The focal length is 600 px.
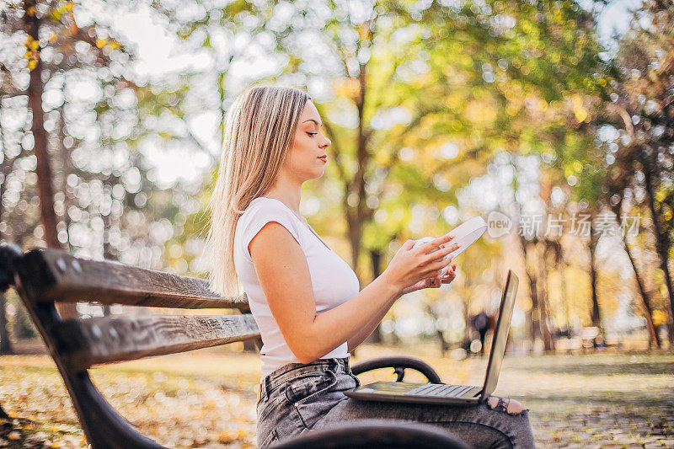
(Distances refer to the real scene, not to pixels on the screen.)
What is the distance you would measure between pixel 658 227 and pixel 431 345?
3515cm

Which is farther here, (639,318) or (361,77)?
(361,77)

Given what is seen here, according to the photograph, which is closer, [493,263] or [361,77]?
[361,77]

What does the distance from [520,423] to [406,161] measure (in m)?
15.7

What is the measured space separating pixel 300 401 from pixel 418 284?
2.19 ft

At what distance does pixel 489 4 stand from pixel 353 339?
10781mm

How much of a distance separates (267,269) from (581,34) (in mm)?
6526

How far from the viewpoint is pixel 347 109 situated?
58.0 ft

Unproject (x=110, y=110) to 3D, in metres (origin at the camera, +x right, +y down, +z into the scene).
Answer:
(-4.74, -2.39, 12.49)

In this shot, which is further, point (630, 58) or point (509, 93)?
point (509, 93)

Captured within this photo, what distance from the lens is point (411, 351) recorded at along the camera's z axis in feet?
63.9

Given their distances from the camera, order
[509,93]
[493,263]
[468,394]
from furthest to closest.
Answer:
[493,263] > [509,93] > [468,394]

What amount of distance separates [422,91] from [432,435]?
14.8m

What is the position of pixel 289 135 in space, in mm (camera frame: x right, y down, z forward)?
(-167, -313, 2088)

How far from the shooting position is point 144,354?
1.48m

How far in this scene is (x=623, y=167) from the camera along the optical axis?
6.41m

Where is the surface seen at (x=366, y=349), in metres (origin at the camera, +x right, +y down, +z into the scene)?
(0.80, 3.43, 16.41)

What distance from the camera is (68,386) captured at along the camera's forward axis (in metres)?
1.37

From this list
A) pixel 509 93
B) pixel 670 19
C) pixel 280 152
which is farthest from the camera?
pixel 509 93

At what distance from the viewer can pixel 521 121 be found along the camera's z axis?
479 inches

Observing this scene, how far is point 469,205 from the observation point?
1783cm

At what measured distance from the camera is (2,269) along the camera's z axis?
4.07ft

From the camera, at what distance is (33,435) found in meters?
4.43
